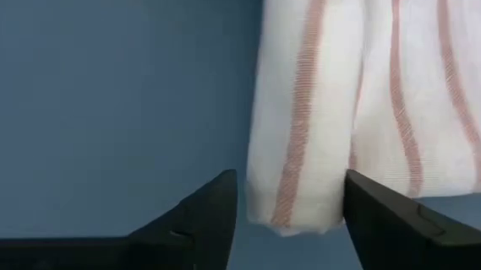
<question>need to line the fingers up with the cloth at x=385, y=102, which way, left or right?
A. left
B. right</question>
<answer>B.</answer>
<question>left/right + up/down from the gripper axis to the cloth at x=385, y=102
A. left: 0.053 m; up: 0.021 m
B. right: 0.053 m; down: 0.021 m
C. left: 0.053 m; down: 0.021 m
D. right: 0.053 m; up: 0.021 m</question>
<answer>D.</answer>
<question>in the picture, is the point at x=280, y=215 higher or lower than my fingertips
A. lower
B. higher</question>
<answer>A.</answer>
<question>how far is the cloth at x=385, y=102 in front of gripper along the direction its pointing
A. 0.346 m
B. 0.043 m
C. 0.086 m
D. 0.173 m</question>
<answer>B.</answer>
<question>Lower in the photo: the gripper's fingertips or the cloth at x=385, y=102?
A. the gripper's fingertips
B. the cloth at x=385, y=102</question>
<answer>A.</answer>
